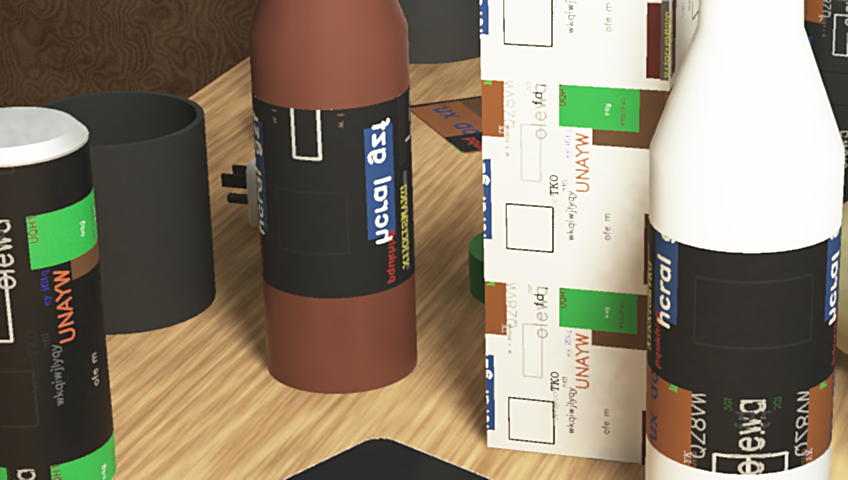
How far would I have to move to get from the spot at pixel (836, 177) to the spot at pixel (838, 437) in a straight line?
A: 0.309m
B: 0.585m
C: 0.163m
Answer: C: 0.163m
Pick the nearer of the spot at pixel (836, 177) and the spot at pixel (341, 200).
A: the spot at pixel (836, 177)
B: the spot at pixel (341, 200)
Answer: A: the spot at pixel (836, 177)
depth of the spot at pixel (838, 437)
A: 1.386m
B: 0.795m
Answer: B: 0.795m
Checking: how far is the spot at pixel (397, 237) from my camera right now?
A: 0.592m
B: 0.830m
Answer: B: 0.830m
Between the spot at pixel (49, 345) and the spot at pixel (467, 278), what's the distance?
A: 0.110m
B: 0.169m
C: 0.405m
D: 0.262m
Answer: D: 0.262m
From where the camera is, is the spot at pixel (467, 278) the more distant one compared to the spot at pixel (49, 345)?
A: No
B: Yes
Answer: B: Yes
